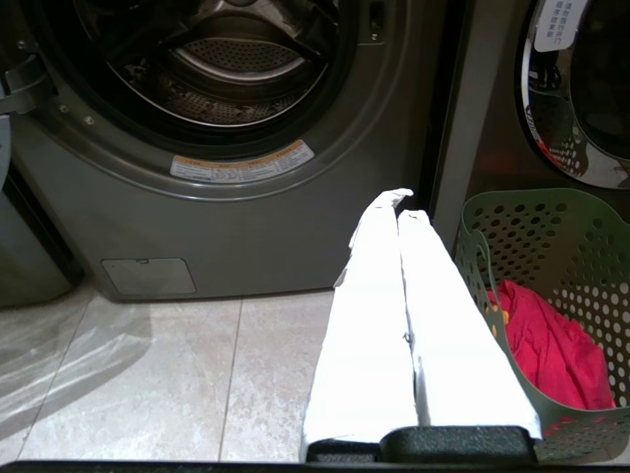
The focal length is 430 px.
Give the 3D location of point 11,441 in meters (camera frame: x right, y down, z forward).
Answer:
(-0.517, 0.351, 0.775)

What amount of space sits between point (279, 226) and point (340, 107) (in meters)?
0.25

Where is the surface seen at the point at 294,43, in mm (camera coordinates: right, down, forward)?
(-51, -499, 1120)

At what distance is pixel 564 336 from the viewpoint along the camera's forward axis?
0.66m

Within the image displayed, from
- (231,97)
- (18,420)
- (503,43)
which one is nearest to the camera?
(503,43)

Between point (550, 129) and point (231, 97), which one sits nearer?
point (550, 129)

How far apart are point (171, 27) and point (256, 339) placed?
0.76 metres

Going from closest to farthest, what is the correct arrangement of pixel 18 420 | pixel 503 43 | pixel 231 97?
pixel 503 43 → pixel 18 420 → pixel 231 97

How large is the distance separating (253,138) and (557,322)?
640 mm

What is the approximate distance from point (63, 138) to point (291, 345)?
1.749ft

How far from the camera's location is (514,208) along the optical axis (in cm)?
73.9

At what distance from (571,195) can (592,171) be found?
2.02 inches

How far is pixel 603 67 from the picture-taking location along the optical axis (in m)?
0.59

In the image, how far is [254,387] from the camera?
81.8 cm

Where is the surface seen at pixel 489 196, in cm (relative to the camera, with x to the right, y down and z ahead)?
(30.2, -7.1, 71.9)

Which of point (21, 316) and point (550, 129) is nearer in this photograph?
point (550, 129)

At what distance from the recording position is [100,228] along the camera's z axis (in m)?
0.81

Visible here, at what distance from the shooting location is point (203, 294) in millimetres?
936

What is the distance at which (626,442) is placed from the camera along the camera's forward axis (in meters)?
0.70

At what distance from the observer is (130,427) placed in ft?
2.56

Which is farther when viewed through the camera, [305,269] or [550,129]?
[305,269]

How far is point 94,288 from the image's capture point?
1.01 meters

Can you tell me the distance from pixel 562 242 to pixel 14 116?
0.93 m
